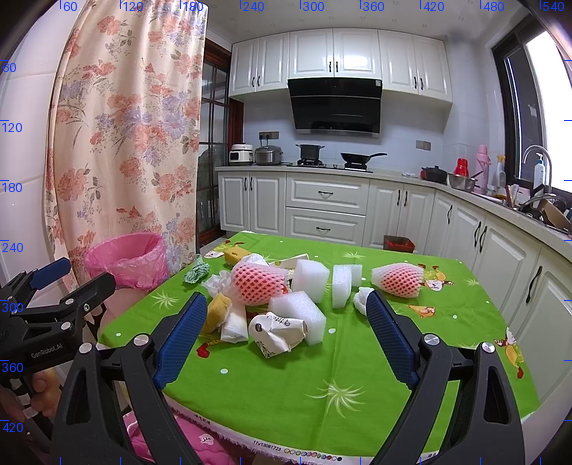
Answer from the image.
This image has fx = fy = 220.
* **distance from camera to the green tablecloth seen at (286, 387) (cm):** 24.1
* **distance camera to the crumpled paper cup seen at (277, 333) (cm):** 28.9
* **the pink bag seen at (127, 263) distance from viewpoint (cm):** 37.3
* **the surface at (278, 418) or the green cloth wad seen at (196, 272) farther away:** green cloth wad seen at (196, 272)
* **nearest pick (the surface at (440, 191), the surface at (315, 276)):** surface at (315, 276)
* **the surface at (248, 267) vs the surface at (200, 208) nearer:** surface at (248, 267)
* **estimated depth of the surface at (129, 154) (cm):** 54.4
